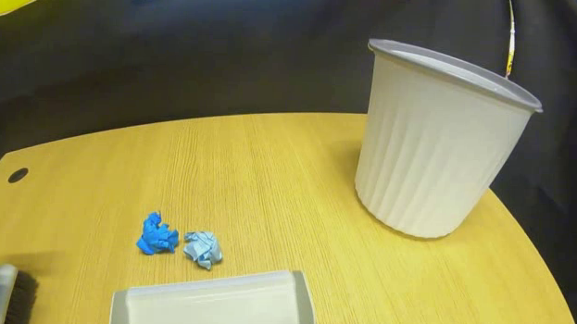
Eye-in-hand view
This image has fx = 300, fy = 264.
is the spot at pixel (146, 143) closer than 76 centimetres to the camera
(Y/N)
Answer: Y
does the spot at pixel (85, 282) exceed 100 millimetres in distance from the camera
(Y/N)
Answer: Y
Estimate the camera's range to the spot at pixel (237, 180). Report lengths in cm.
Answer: 44.6 centimetres
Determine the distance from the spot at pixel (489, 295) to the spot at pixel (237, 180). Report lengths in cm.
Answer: 40.8 centimetres
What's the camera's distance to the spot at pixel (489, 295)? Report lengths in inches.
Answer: 11.0 inches
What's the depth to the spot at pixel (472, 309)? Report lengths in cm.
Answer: 26.2 centimetres
